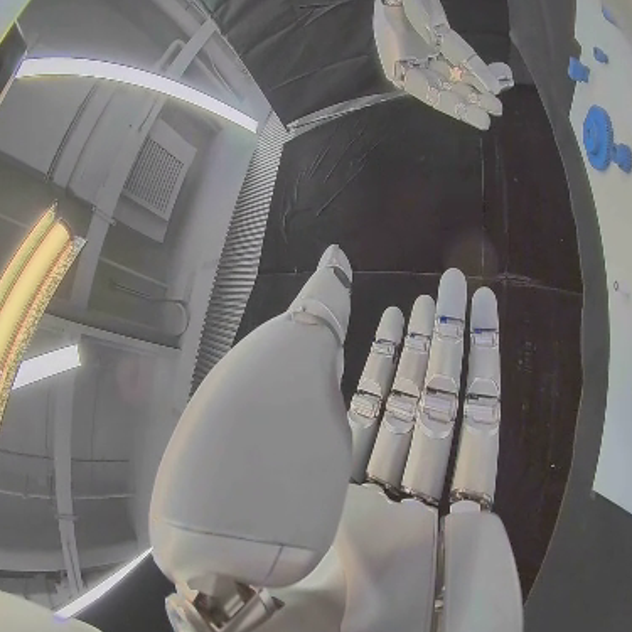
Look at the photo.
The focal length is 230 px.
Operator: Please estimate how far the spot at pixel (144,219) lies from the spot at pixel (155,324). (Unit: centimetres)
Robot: 70cm
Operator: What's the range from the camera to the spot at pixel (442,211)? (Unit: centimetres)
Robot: 70cm
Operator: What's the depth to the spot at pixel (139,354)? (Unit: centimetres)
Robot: 148cm
